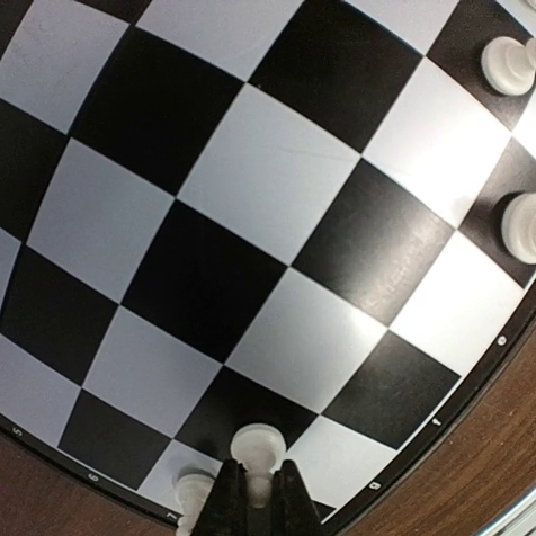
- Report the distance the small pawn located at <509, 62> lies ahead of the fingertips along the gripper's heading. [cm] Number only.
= 2.2
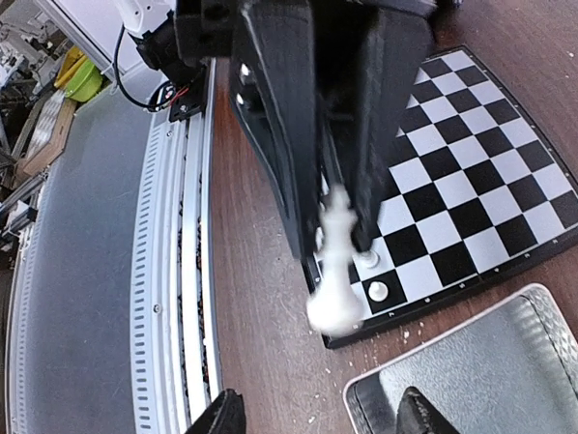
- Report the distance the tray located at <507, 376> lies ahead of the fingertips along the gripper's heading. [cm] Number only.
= 8.9
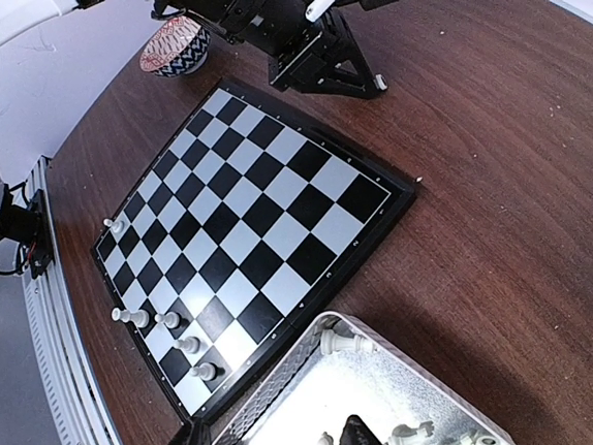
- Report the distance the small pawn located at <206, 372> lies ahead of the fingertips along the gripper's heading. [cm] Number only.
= 15.4
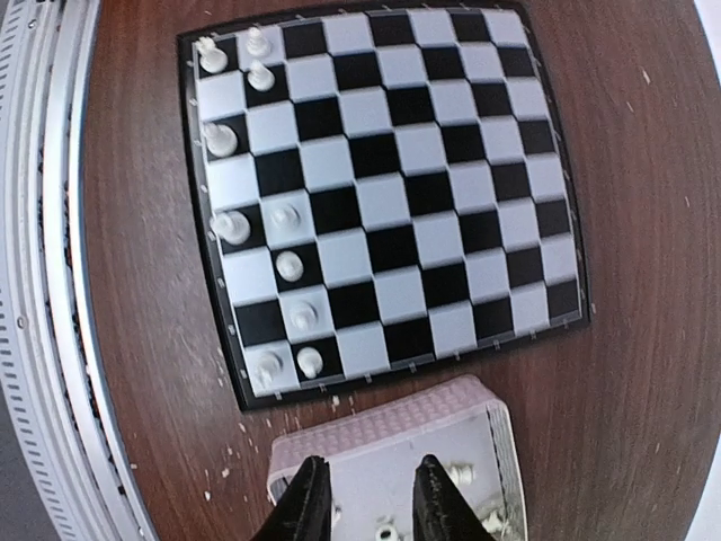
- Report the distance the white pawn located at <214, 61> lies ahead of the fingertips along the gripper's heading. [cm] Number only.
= 19.8
